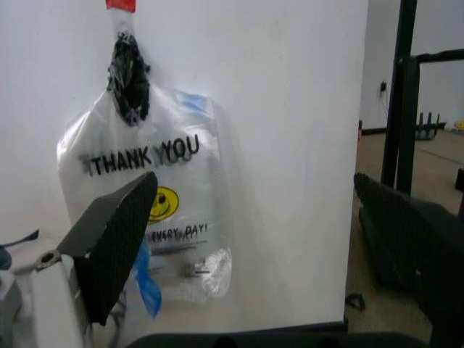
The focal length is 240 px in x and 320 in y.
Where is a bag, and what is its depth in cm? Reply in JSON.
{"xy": [142, 127], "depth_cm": 49.0}
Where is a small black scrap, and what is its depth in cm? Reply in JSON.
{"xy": [127, 85], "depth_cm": 46.7}
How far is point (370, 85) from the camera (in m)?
2.765
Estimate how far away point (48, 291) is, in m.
0.062
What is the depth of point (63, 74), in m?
0.491
